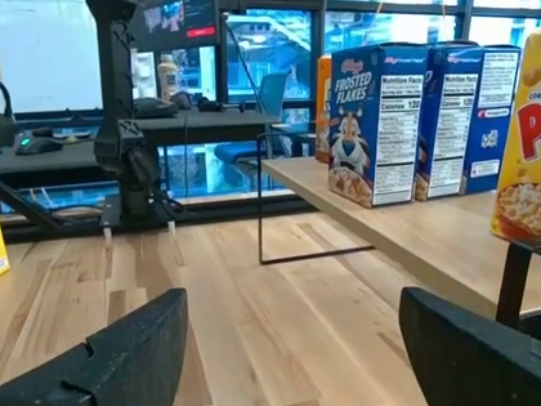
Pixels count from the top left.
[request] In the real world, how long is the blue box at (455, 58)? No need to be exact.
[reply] 12 cm
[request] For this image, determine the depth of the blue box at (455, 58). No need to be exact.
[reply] 31 cm
